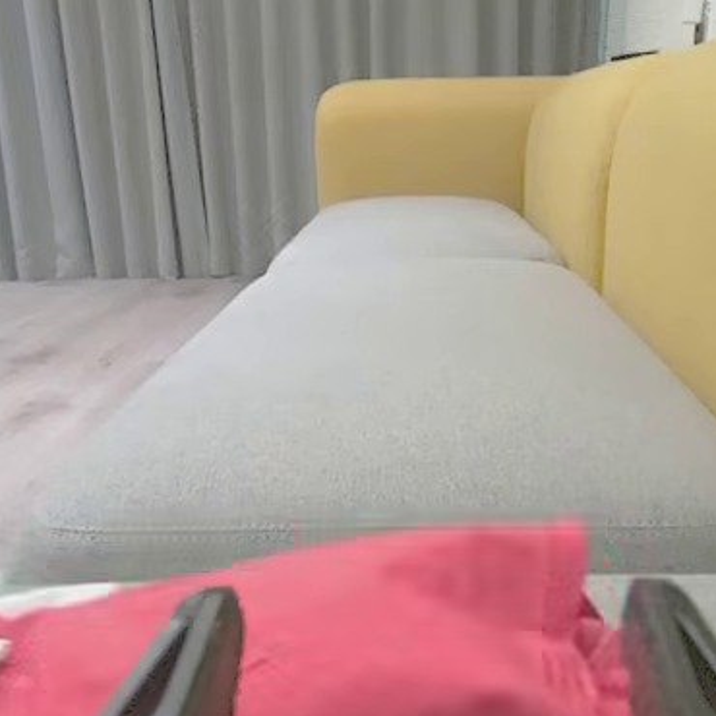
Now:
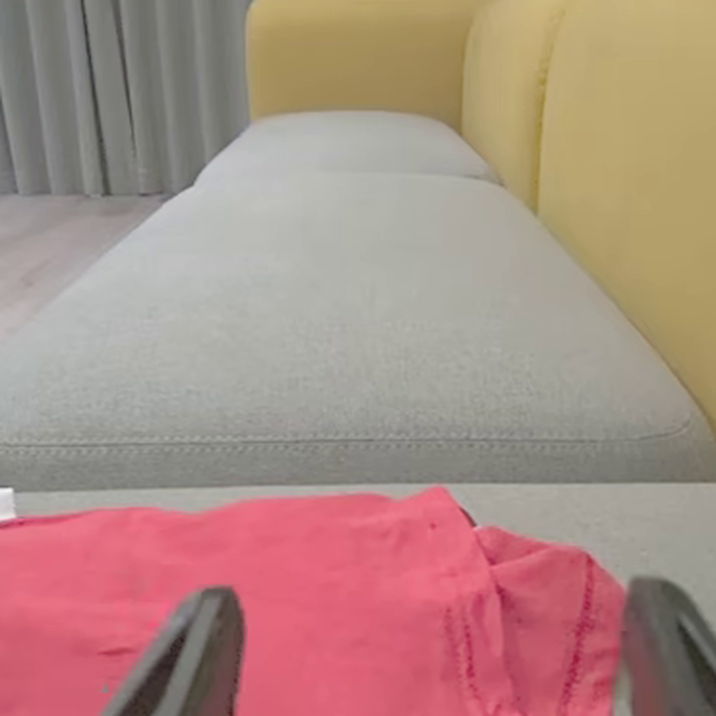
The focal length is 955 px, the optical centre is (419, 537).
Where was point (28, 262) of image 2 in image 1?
[106, 343]
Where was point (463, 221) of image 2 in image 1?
[533, 305]
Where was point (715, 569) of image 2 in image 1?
out of view
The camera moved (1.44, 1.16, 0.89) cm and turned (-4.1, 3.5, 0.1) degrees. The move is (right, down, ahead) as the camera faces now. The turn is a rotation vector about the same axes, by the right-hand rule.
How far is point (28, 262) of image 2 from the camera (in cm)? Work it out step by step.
Same point in image 1: (106, 343)
Lens distortion: small
Corrected for the turn = (106, 343) rotated by (4.1, -3.5, -0.1) degrees = (33, 266)
Disparity in x = 33 - 28 = 5 px, too small to triangulate
Estimated depth ≈ 251.1 cm
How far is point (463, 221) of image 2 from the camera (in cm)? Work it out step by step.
Same point in image 1: (533, 305)
Lens distortion: small
Corrected for the turn = (533, 305) rotated by (4.1, -3.5, -0.1) degrees = (475, 233)
Disparity in x = 475 - 463 = 12 px
Pixels from centre = 475 - 419 = 56 px
Depth = (focal length * move right - pixels from centre * move ahead) / disparity = (955 * 1.44 - 56 * 0.89) / 12 = (1375.2 - 49.84) / 12 = 1325.36 / 12 = 110.4 cm
